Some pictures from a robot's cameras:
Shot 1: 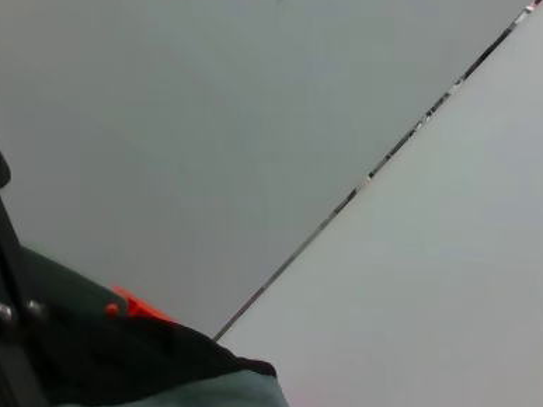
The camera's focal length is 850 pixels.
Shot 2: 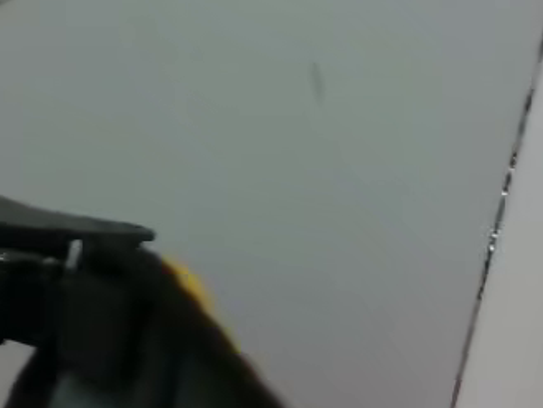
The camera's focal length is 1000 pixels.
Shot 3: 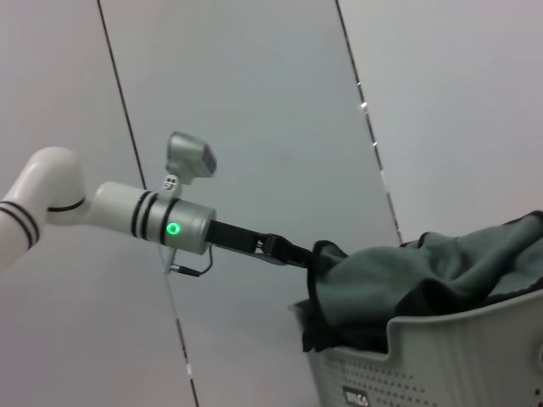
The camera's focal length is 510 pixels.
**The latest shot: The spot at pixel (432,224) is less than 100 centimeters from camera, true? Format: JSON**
{"result": true}

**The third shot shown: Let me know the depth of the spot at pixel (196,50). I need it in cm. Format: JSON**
{"result_cm": 85.1}

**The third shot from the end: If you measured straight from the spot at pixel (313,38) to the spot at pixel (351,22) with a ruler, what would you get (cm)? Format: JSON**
{"result_cm": 3.1}

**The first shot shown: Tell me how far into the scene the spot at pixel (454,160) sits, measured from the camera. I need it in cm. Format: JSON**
{"result_cm": 63.8}

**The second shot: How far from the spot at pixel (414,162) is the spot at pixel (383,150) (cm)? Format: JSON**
{"result_cm": 2.7}

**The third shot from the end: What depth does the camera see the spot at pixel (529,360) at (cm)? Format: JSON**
{"result_cm": 50.5}

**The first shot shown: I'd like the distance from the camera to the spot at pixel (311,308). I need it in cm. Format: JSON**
{"result_cm": 67.4}

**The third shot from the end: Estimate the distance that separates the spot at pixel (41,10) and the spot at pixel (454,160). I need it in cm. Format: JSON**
{"result_cm": 31.6}

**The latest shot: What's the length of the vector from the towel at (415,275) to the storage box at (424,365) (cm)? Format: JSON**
{"result_cm": 9.3}

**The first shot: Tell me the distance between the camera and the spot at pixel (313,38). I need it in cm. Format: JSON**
{"result_cm": 63.4}

